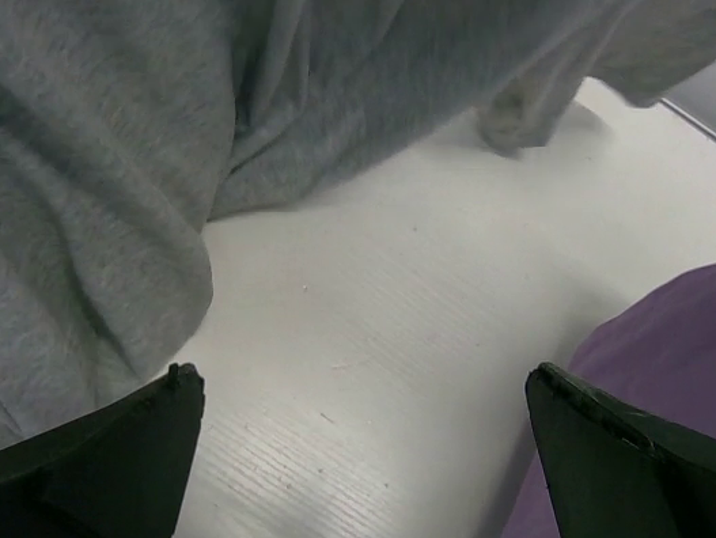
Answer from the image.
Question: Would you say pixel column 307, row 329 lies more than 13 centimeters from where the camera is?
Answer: Yes.

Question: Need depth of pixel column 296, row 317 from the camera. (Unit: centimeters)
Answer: Around 32.6 centimeters.

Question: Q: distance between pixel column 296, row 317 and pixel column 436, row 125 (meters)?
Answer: Around 0.139 meters.

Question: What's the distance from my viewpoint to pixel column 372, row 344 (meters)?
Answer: Around 0.331 meters.

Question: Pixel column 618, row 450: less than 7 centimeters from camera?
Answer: No.

